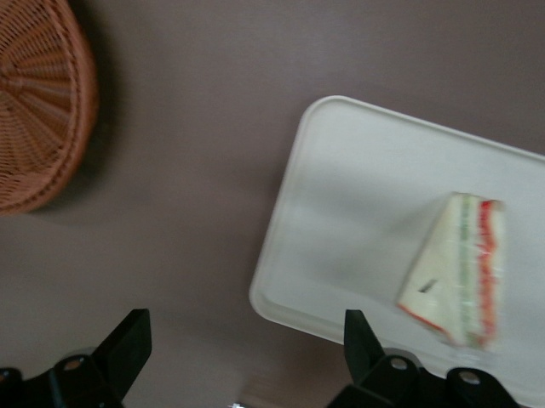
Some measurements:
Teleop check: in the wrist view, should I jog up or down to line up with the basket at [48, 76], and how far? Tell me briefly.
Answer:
Looks like 15.9 cm up.
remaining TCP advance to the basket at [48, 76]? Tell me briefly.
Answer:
Looks like 21.5 cm.
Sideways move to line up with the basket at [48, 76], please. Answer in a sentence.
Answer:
It's 22.7 cm to the left.
